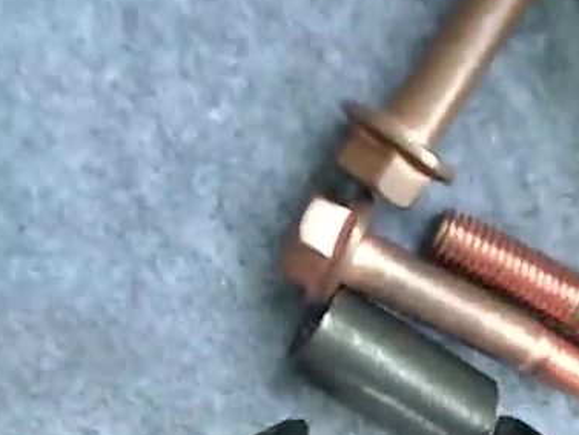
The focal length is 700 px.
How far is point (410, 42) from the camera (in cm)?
12.7
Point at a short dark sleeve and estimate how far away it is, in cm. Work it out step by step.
Position in the image: (398, 378)
Edge pixels: (371, 420), (424, 336)
Apparent size = √((424 - 371)² + (420 - 336)²) = 99 px
Real size ≈ 1.8 cm
Depth = focal length · real size / apparent size = 700 · 1.8 / 99 = 12.7 cm
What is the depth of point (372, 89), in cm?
12.8
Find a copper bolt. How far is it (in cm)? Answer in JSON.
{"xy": [484, 332], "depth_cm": 12.9}
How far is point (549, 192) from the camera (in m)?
0.135
